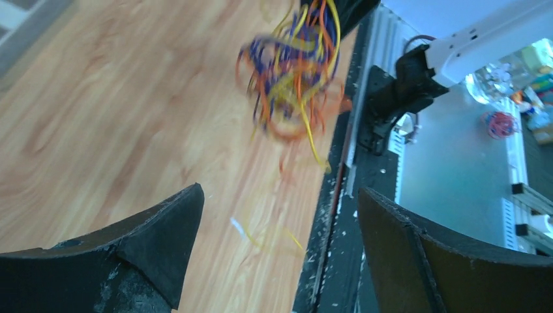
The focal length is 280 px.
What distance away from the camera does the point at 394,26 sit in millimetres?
693

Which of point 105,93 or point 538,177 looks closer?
point 105,93

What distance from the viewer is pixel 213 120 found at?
0.411 meters

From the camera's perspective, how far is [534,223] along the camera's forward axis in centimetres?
71.9

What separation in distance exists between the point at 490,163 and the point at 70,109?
34.42 inches

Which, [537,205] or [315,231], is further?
[537,205]

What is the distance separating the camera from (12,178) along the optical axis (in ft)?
0.951

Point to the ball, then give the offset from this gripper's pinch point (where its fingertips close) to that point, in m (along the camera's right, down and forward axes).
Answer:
(293,71), offset (0.009, -0.070, 0.020)

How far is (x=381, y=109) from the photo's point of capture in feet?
1.755

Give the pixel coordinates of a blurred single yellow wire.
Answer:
(252, 239)

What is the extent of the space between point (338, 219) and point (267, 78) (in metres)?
0.336

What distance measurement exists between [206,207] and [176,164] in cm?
6.8

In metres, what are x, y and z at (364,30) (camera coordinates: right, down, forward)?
(0.191, -0.295, 0.642)

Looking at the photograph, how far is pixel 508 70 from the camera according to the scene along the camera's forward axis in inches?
27.08

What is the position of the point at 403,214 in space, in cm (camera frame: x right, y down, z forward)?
(4.5, 2.0, 10.3)

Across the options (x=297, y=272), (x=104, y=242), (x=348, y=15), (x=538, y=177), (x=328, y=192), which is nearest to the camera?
(x=104, y=242)

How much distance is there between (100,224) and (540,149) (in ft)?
12.257

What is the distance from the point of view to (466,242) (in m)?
0.080

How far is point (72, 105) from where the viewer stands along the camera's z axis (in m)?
0.333
